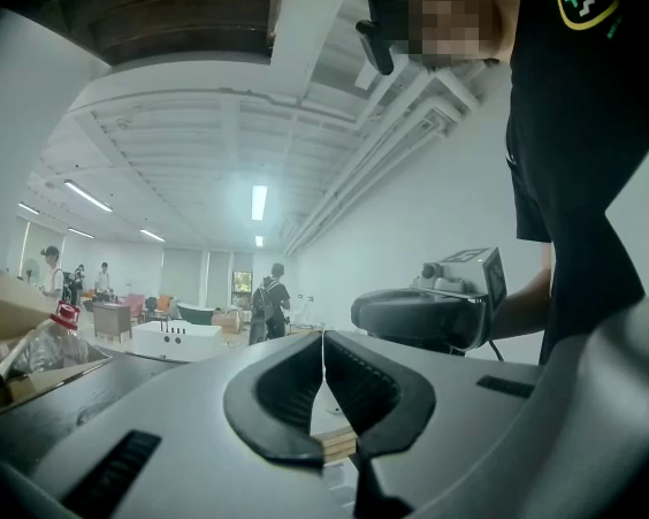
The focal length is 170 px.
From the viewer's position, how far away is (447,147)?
1.070 meters

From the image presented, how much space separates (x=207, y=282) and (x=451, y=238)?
526.9 cm

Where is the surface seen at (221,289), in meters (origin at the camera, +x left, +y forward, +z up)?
(2.841, 4.351, -0.858)

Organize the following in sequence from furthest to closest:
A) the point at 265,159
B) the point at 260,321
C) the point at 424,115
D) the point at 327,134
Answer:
the point at 260,321 → the point at 265,159 → the point at 327,134 → the point at 424,115

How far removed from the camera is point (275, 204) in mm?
2933

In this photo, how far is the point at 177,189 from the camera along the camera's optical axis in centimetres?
216.3

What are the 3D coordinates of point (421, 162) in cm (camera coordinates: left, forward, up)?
(-89.1, 132.9, 86.6)

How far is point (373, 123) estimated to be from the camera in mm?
1336

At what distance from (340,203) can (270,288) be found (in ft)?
5.129

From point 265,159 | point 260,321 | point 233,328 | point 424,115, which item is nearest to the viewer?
point 424,115

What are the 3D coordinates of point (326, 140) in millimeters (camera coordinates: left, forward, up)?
(-25, 1590, 1242)

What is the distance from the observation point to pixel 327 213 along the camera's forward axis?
8.720ft

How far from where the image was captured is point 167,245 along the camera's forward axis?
12.851 feet

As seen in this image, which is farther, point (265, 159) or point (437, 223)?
point (265, 159)

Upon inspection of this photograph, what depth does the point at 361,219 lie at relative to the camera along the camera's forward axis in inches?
89.69

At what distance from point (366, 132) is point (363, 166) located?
13.63 inches

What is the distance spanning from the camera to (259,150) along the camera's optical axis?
1654mm

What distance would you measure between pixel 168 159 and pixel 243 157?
3.309 feet

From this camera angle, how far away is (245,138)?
1461mm

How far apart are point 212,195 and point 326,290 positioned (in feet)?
8.828

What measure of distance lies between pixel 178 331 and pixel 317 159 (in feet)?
10.522

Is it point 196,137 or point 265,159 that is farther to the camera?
point 265,159

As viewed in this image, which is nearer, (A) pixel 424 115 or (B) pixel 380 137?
(A) pixel 424 115
